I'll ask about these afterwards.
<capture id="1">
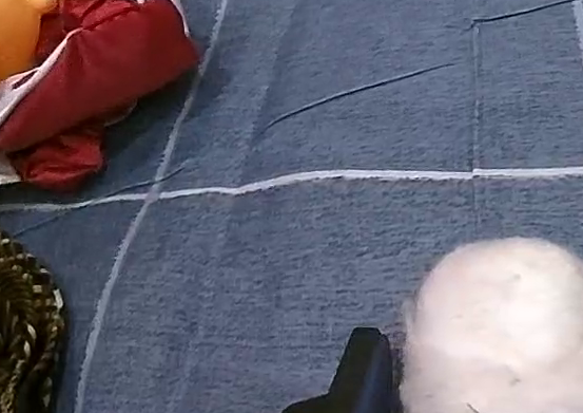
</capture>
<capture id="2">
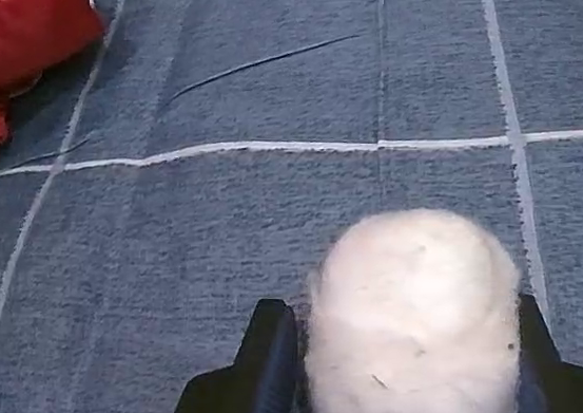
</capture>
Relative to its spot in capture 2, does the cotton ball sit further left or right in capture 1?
right
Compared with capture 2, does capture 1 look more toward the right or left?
left
